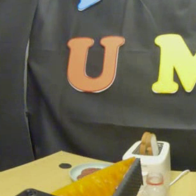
- From this vantage point, how far off is the spot at (160, 78)? (Unit: centimetres)
= 85.7
- Could you check which is nearer to the camera, the spot at (84, 25) or the spot at (178, 46)?
= spot at (178, 46)
- Work out how far the spot at (160, 78) is from the spot at (142, 44). (Unit: centimetres)
= 21.2
